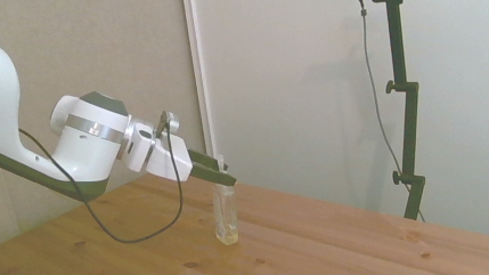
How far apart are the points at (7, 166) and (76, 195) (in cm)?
13.0
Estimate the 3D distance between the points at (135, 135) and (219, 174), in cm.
17.4
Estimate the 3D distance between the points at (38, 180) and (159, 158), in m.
0.20
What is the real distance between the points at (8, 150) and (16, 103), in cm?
6.7
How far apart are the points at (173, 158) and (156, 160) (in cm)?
3.0
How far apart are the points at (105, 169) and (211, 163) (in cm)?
26.6
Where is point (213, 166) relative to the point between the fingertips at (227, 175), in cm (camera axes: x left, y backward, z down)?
2.9, -3.3, -1.5
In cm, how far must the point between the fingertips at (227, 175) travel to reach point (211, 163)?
5.0
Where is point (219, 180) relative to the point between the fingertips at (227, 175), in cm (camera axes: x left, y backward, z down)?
1.5, 5.5, 0.4
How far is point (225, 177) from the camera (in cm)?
85.4
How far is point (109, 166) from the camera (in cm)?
74.0
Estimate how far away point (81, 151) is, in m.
0.71
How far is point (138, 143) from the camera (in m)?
0.79
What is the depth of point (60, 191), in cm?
69.1
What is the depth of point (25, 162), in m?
0.62
